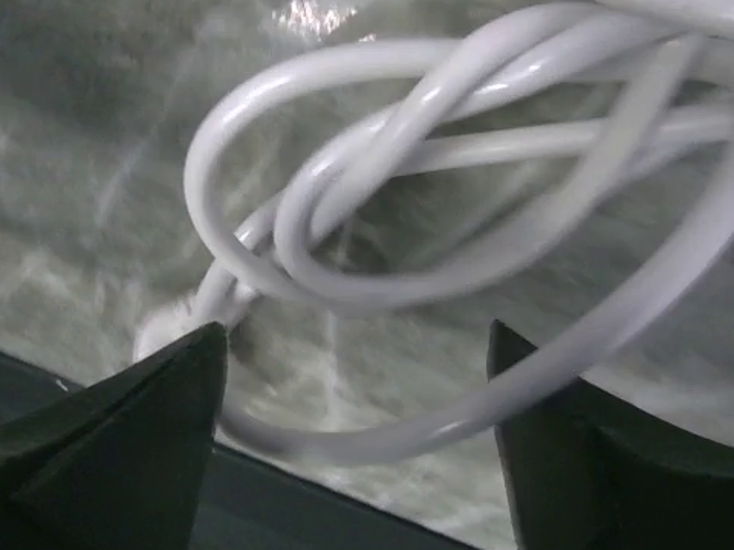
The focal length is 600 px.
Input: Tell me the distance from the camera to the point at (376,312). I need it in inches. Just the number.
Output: 7.1
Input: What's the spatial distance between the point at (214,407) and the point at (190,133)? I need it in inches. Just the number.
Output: 2.9
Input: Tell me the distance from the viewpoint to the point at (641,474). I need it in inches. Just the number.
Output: 2.5
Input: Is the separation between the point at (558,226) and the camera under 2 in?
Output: No
